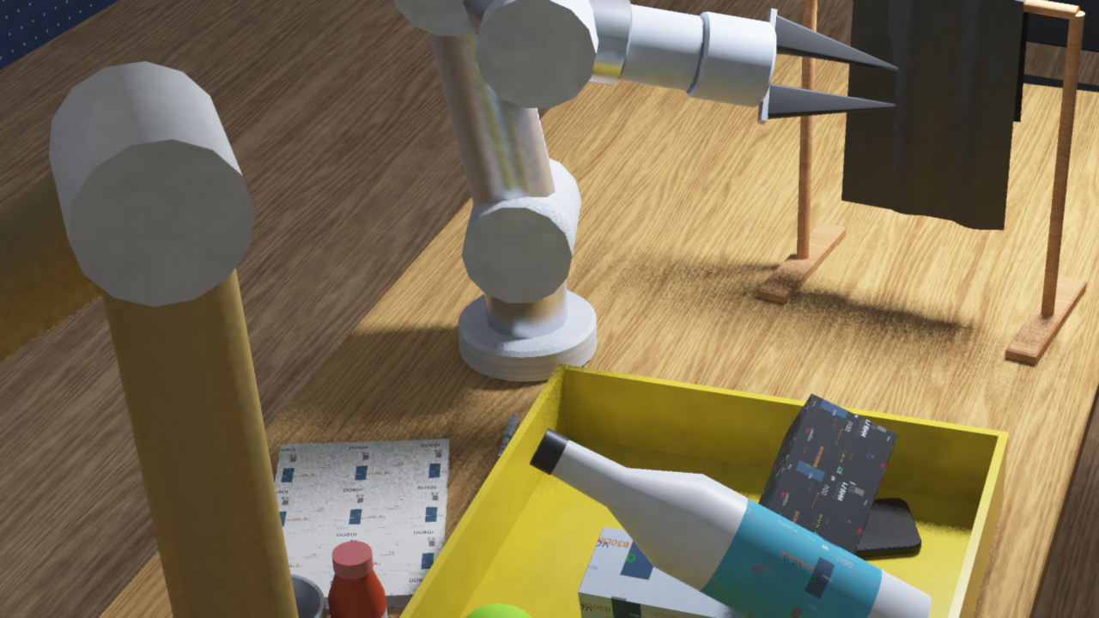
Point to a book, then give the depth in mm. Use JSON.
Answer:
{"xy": [365, 507], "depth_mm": 1796}

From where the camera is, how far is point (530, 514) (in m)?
1.796

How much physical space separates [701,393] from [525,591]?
250 mm

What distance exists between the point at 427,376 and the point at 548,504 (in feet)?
0.811

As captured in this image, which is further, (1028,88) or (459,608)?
(1028,88)

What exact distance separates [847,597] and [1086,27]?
2.283m

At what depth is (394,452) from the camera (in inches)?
73.50

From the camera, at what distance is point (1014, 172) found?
2.321 meters

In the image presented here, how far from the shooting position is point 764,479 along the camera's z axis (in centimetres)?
182.8

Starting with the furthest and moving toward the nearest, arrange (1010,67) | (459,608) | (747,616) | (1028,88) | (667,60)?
(1028,88), (1010,67), (667,60), (459,608), (747,616)

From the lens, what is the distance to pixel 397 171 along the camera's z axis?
442.9cm

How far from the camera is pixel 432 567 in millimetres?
1619

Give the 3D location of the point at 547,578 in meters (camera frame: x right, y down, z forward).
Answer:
(-0.002, 0.223, 1.718)

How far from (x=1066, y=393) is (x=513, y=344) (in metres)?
0.518

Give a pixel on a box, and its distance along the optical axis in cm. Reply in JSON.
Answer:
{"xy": [828, 472], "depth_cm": 160.4}

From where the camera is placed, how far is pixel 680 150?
2.398 metres

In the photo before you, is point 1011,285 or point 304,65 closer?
point 1011,285

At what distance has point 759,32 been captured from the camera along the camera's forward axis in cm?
181.1

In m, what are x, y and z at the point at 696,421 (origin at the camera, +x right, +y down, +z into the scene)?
(0.130, 0.100, 1.842)
